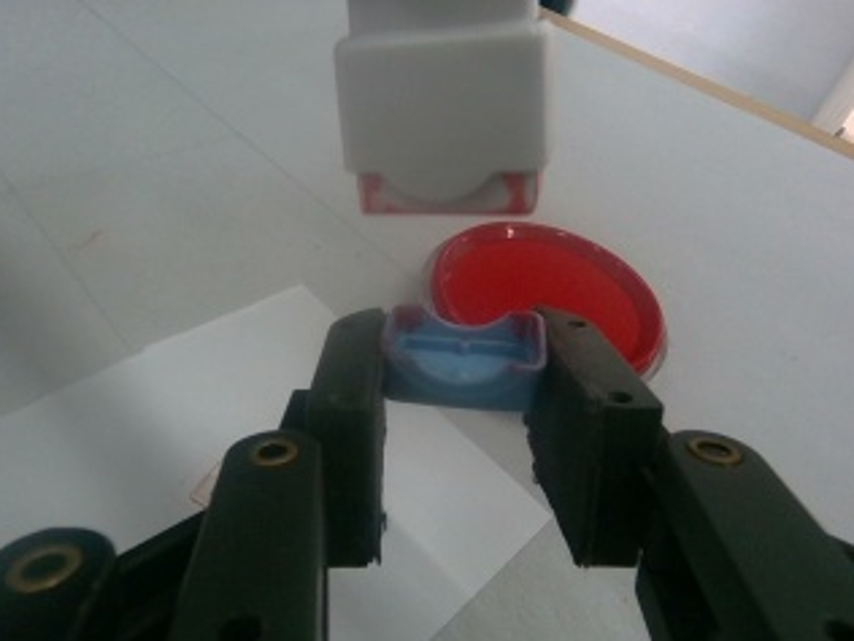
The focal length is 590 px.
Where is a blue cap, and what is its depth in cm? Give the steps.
Location: (460, 358)
Endpoints: (383, 355), (545, 363)
Size in pixels = √((545 − 383)² + (363 − 355)²) = 162 px
Actual size ≈ 2.3 cm
Depth = focal length × actual size / size in pixels = 590 × 2.3 / 162 = 8.4 cm
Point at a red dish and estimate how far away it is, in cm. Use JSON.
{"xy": [549, 290], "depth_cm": 19.2}
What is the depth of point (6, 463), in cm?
13.6
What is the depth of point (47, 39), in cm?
29.1
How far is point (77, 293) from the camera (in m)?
0.176
